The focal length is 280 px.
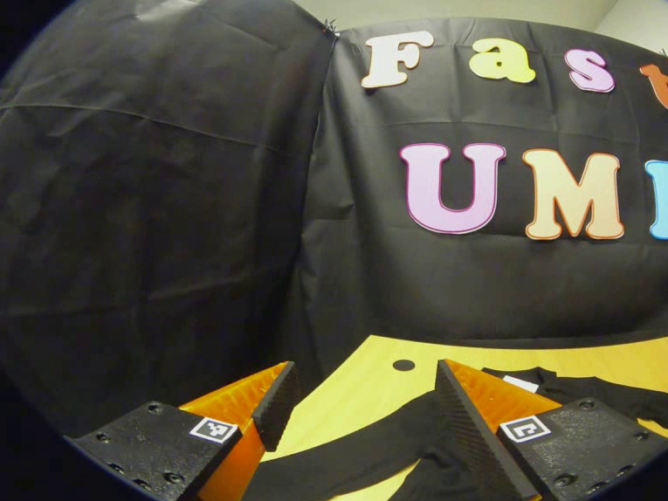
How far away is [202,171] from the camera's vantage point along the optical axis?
0.532 meters

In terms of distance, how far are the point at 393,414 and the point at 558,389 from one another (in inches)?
11.93

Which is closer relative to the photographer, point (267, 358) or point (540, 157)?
point (540, 157)

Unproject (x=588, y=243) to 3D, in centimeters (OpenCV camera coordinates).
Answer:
(70.4, -0.3, 53.0)

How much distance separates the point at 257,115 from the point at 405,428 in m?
0.855

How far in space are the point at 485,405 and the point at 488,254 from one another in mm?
694

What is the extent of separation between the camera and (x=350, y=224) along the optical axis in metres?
0.923

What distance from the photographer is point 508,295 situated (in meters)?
0.647

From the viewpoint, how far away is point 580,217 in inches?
21.30

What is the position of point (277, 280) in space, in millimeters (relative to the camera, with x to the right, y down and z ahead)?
(-177, 107, 842)

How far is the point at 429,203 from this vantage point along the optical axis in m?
0.755

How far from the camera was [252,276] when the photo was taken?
28.48 inches

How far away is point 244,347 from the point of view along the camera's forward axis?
703mm

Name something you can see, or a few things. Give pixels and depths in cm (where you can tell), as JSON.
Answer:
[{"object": "wooden worktop", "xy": [370, 380], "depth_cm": 49.1}, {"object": "black garment", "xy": [615, 388]}]

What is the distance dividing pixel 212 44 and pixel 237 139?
12.39 inches

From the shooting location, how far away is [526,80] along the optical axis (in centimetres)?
58.5

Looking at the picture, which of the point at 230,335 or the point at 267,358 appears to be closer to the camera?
the point at 230,335

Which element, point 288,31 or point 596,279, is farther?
point 288,31
